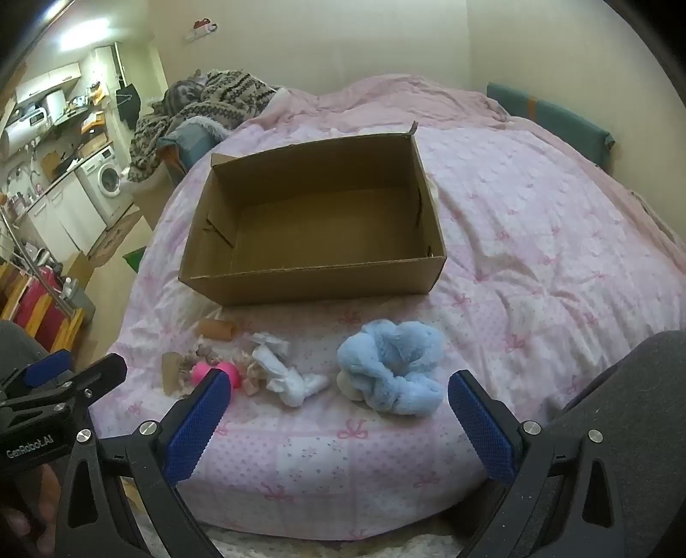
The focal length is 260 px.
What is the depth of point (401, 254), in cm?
33.4
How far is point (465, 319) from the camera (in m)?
0.256
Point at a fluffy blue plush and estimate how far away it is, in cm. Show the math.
Location: (390, 371)
Edge pixels: (388, 413), (393, 322)
Apparent size = sqrt((393 - 388)**2 + (413 - 322)**2) = 91 px
Physical size ~ 7.5 cm
Distance = focal length * physical size / apparent size = 260 * 7.5 / 91 = 21.4 cm
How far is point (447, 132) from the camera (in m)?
0.773
